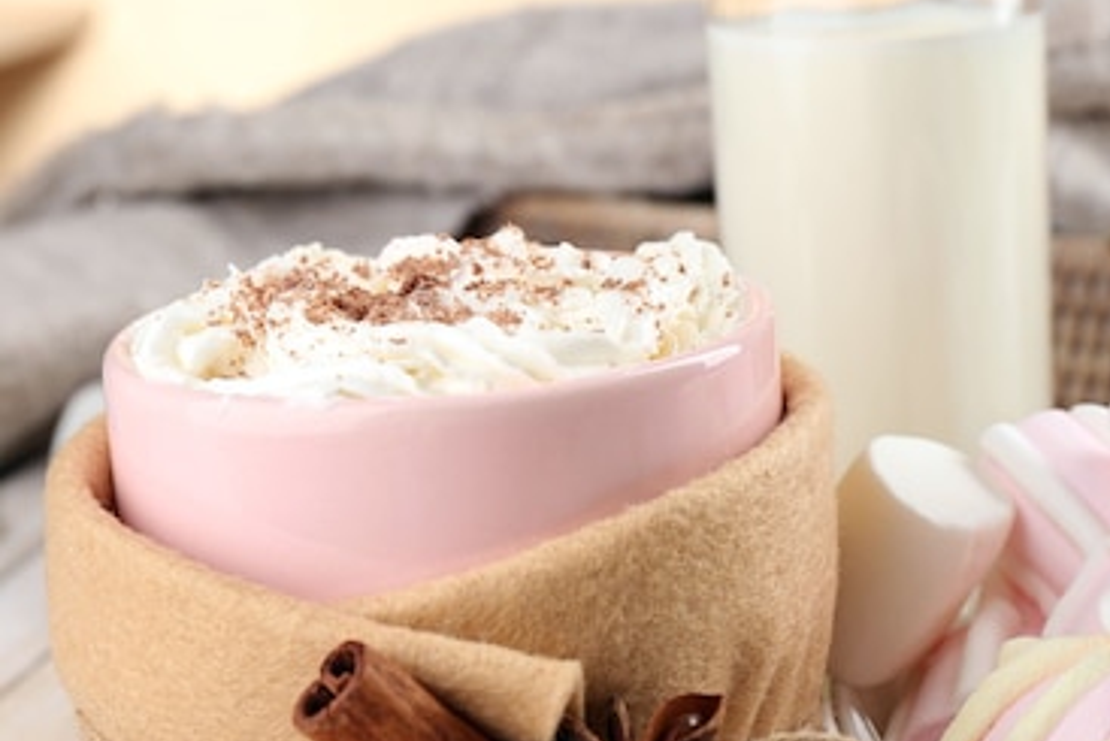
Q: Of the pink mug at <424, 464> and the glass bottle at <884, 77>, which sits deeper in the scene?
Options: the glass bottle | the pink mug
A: the glass bottle
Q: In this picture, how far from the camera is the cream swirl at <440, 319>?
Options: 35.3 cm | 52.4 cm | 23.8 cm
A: 52.4 cm
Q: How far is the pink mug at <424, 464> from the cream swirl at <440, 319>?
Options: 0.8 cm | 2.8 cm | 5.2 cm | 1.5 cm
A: 2.8 cm
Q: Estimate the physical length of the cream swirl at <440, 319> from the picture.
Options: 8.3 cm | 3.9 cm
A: 8.3 cm
